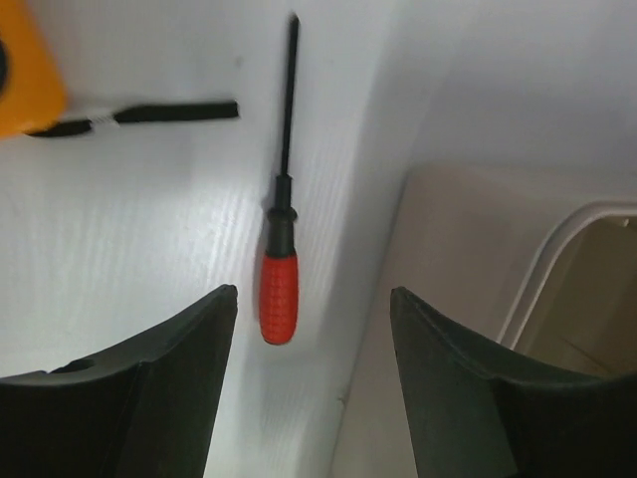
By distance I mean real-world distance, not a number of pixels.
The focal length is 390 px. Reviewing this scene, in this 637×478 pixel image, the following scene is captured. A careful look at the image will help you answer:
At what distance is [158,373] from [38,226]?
129 millimetres

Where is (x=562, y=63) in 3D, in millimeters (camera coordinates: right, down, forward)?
(146, -110, 231)

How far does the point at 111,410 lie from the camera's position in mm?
61

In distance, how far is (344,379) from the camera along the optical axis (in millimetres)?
291

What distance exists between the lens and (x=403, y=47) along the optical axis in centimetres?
19.0

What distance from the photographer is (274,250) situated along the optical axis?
0.201 m

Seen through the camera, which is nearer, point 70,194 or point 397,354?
point 397,354

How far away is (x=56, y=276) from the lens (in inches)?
7.01

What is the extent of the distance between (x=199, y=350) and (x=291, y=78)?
127 mm

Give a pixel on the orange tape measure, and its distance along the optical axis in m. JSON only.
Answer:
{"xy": [25, 69], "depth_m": 0.127}

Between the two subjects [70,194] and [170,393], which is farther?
[70,194]

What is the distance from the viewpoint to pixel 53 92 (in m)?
0.135

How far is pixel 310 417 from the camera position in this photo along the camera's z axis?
0.296m

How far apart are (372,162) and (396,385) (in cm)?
13.2

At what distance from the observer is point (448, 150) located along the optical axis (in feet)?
0.752

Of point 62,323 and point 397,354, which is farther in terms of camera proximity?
point 62,323

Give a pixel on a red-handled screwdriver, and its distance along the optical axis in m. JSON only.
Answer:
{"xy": [279, 294], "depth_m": 0.209}

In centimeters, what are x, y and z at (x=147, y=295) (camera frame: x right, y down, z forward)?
(-9.0, 2.6, 20.0)

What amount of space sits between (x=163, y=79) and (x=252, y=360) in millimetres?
170
